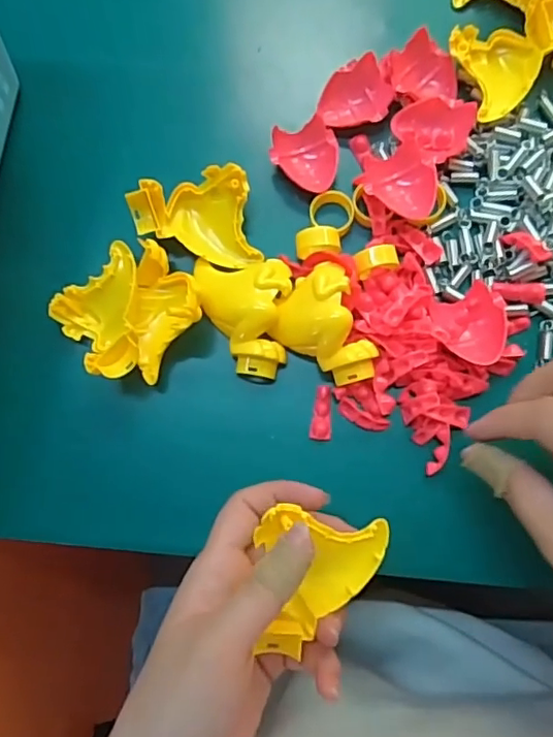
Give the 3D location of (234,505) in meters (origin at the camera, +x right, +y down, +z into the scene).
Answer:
(-0.020, 0.066, 0.283)

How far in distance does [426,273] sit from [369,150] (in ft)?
0.28

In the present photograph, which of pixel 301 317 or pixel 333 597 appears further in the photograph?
pixel 301 317

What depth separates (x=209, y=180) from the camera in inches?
13.49

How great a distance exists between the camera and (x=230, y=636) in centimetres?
23.1

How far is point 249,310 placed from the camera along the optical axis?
1.053 ft

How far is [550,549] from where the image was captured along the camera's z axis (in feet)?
0.82

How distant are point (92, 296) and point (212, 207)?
8.7 cm

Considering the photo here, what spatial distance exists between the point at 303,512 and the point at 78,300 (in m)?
0.18

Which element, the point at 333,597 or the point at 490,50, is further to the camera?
the point at 490,50

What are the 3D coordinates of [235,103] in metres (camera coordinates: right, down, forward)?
(-0.048, -0.313, 0.692)

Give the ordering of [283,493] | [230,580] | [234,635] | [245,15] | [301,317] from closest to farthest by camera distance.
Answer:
[234,635] → [230,580] → [283,493] → [301,317] → [245,15]

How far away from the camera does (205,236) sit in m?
0.35

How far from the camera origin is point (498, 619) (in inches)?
17.36

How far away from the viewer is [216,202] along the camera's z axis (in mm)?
346

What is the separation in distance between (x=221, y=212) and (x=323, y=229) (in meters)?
0.06

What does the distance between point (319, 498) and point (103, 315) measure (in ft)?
0.54

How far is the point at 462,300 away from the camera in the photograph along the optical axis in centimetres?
32.6

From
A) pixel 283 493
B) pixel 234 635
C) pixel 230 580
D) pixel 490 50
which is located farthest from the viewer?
pixel 490 50

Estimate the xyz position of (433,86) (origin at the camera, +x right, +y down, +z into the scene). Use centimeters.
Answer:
(9.5, -17.1, 35.4)

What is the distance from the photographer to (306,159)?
350mm

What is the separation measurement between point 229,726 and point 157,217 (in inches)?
10.16
